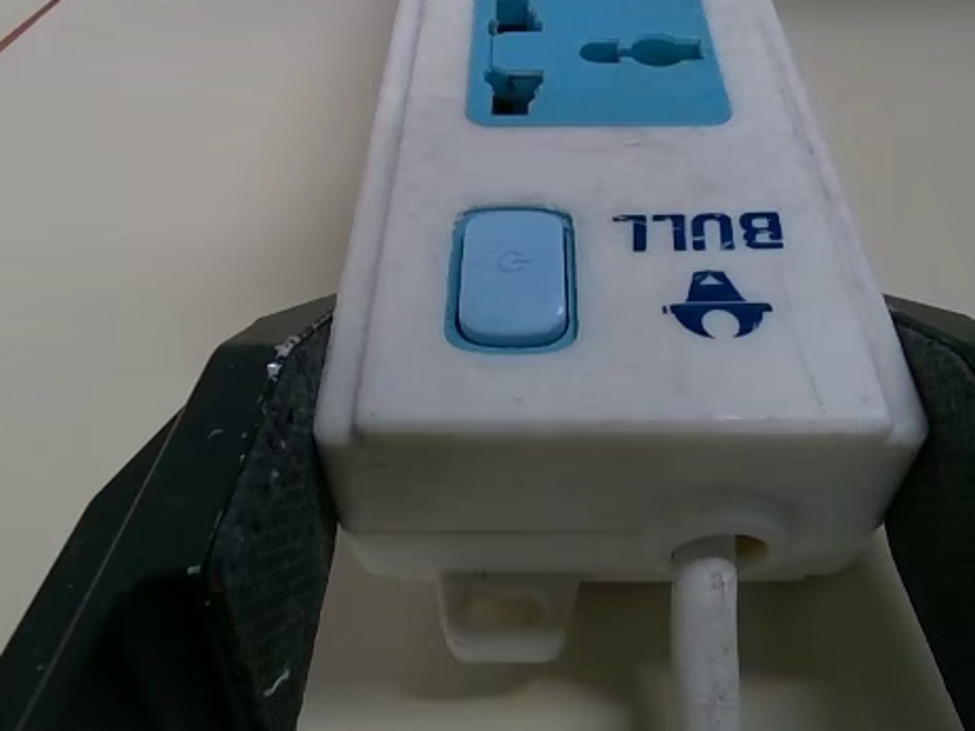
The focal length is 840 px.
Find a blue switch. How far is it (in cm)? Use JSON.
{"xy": [510, 249], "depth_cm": 8.4}
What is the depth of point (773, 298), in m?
0.081
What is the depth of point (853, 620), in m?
0.088
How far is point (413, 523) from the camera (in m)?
0.081
